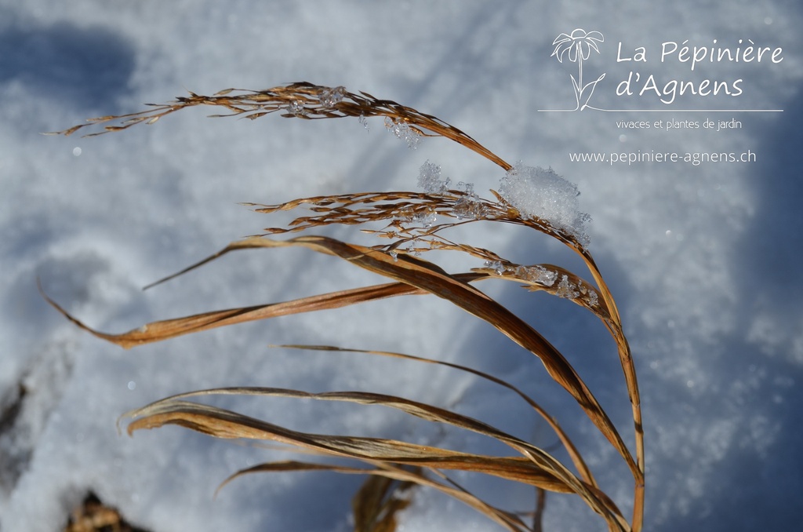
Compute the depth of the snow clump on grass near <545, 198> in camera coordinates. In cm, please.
19.9 centimetres

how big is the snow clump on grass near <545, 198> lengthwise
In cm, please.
3.0 centimetres

